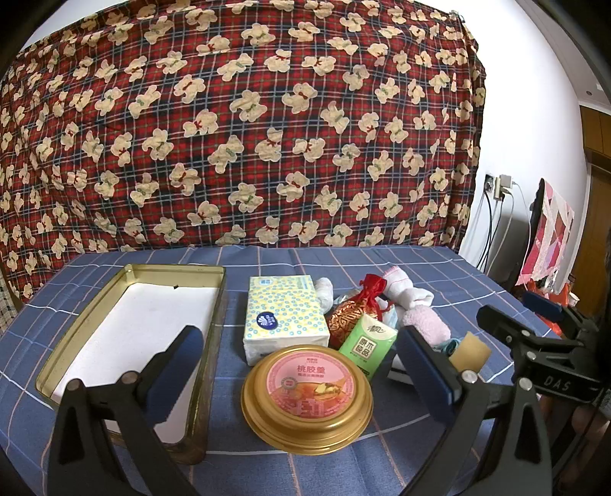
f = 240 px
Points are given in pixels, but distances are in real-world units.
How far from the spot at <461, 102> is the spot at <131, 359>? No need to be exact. 99 cm
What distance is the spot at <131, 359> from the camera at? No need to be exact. 21 cm
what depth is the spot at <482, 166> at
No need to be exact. 61 cm
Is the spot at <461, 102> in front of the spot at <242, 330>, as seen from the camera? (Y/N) N
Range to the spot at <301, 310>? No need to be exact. 27 cm
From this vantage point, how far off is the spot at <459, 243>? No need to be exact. 69 cm
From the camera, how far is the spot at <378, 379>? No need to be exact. 24 cm
